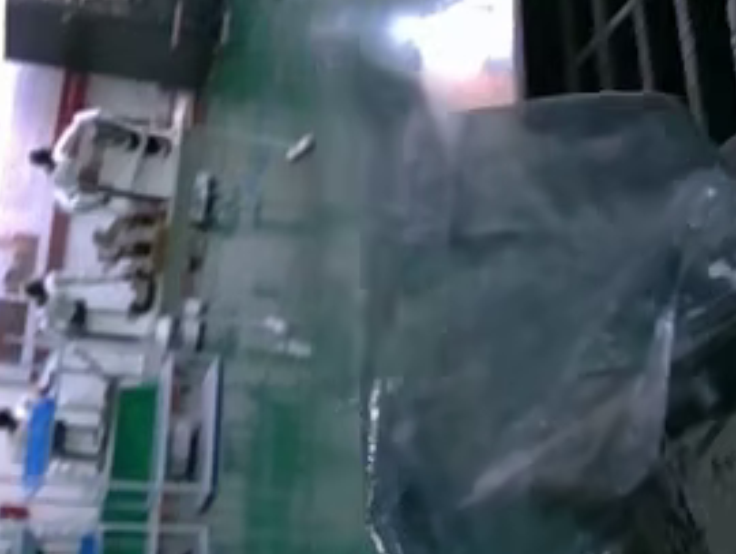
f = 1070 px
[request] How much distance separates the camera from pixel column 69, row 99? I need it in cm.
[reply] 761
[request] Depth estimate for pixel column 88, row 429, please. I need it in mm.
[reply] 6512
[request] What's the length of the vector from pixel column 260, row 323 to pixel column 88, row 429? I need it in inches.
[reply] 59
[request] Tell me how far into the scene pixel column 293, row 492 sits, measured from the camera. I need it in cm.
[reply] 479
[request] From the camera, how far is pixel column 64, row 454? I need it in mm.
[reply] 6452
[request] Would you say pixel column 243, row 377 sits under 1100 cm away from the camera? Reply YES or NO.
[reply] YES.
